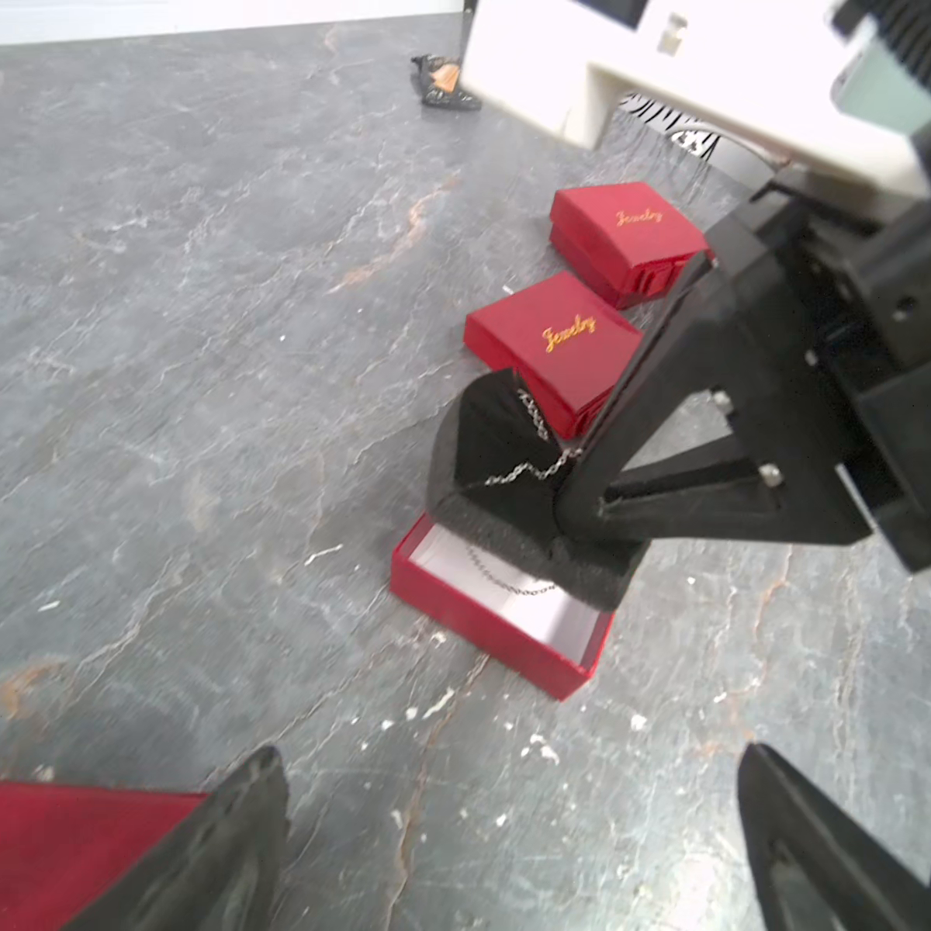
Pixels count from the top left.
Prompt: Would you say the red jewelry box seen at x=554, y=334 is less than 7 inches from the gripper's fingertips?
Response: No

